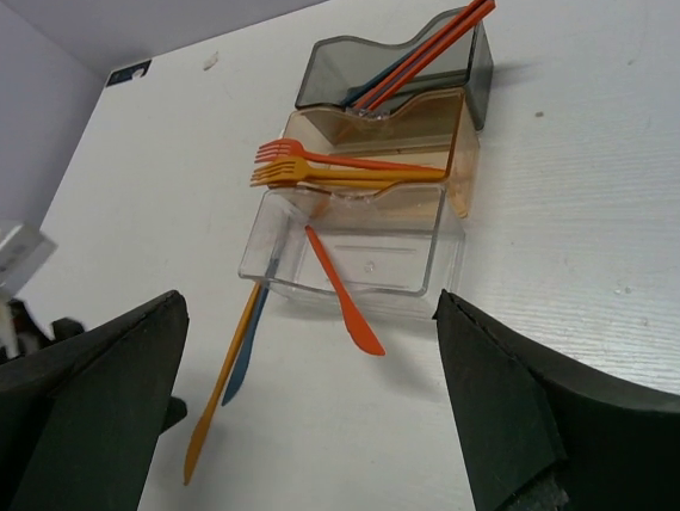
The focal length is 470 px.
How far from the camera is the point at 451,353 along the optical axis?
13.3cm

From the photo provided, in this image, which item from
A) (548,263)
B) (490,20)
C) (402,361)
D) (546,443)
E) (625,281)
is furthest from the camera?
(490,20)

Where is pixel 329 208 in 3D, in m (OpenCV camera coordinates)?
(-0.009, -0.040, 0.397)

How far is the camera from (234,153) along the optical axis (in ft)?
1.786

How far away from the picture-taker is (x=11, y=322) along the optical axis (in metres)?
0.248

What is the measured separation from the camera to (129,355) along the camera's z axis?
0.348ft

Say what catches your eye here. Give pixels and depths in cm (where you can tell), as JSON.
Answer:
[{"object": "smoky grey bin", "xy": [447, 63], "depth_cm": 38.7}, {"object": "clear bin", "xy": [408, 263]}, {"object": "red-orange knife", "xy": [345, 296], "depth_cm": 33.4}, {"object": "amber bin", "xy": [426, 137], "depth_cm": 40.5}]

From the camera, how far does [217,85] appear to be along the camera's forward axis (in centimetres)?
62.1

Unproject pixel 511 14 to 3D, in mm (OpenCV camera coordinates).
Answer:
(158, -222, 429)

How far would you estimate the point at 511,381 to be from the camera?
9.0 centimetres

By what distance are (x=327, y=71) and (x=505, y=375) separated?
0.420m

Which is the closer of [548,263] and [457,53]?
[548,263]

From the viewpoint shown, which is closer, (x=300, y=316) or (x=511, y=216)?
(x=511, y=216)

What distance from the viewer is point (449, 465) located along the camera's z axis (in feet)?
0.998

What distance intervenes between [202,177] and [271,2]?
0.825 feet

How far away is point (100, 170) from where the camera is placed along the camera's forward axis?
0.685 m

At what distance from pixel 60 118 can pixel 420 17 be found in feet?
2.066

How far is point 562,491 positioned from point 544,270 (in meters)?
0.277
